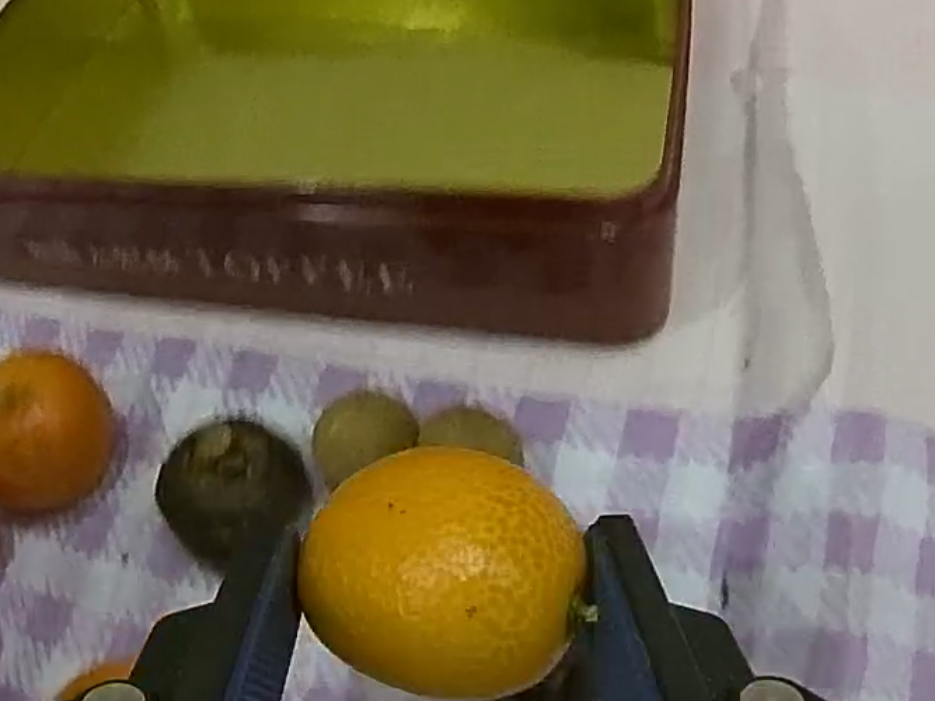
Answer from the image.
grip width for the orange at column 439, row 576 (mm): 36
